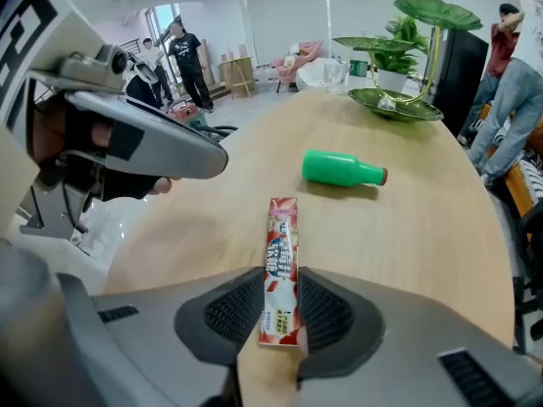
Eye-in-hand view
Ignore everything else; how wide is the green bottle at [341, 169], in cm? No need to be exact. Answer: 4
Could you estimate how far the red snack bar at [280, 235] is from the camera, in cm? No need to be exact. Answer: 12
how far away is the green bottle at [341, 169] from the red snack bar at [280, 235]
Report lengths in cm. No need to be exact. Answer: 9
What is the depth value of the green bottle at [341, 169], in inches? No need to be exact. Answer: 6
